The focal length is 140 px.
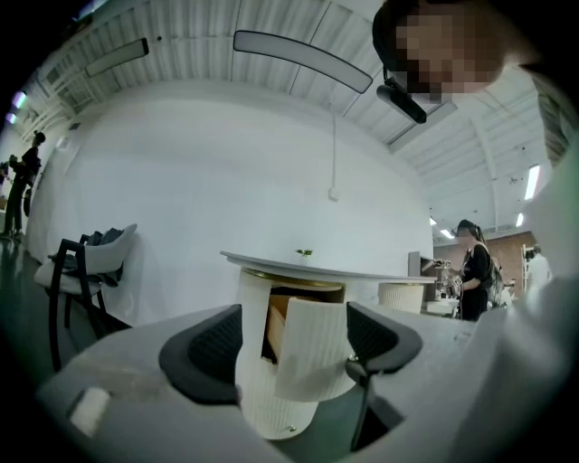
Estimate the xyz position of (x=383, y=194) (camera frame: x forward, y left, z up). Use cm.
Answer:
(125.1, -94.1, 41.8)

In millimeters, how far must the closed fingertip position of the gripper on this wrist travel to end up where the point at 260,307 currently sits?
258

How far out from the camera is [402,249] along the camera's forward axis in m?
1.23

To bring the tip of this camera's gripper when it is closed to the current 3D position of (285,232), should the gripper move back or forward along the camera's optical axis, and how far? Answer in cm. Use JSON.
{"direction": "forward", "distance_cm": 75.7}

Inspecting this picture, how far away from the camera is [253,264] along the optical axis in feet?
0.87

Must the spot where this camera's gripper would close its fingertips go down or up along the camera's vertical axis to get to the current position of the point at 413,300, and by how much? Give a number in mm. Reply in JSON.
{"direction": "down", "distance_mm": 297}

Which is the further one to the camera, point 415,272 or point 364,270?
point 415,272

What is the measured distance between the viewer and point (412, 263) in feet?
3.90

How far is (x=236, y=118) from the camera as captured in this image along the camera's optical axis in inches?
35.27

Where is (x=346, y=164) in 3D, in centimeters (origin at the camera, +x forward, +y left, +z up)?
(115.0, -49.4, 66.3)

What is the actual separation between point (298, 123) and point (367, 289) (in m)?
1.61

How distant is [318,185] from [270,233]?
1.749 ft

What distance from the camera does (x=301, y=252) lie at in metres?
0.78

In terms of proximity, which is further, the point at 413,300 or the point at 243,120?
the point at 243,120

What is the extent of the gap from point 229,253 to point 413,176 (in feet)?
8.64

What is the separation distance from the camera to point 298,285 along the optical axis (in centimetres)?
28.5

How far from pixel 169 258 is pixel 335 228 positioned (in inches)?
43.72

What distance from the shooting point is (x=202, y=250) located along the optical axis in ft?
2.30

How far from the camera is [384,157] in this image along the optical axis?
141.2 centimetres

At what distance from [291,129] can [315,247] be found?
103.8 centimetres

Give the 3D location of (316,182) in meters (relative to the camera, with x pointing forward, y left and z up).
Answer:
(1.006, -0.176, 0.406)

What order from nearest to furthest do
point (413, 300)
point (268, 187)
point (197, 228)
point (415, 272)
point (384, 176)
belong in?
point (413, 300) < point (197, 228) < point (268, 187) < point (415, 272) < point (384, 176)

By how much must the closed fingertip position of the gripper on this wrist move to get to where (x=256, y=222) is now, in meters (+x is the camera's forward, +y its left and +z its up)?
(0.712, 0.235, 0.126)

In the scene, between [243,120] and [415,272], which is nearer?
[243,120]

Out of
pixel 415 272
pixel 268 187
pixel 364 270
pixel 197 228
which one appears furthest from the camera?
pixel 415 272

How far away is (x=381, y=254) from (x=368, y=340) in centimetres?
127.5

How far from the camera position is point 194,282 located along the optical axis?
65.8 centimetres
